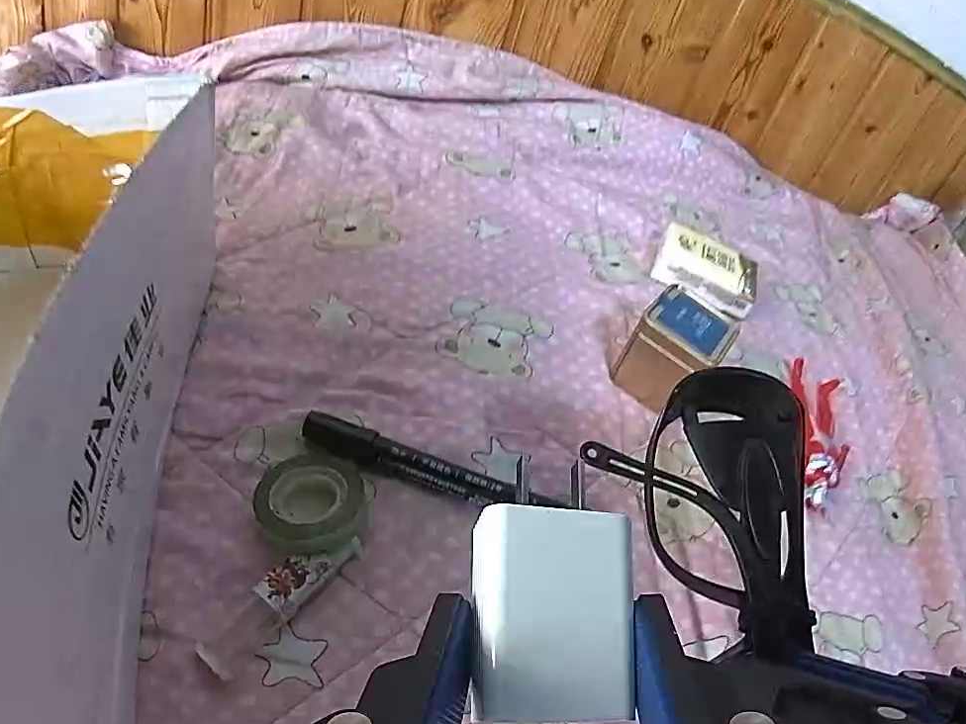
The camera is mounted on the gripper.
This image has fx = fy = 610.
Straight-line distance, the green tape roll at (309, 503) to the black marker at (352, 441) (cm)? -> 3.6 cm
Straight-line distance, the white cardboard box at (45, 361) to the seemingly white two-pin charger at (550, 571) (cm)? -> 14.1 cm
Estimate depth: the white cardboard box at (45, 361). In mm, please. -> 118 mm
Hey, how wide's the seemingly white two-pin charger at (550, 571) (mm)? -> 29 mm
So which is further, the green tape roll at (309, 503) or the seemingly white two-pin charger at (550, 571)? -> the green tape roll
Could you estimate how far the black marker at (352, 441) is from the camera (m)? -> 0.259 m
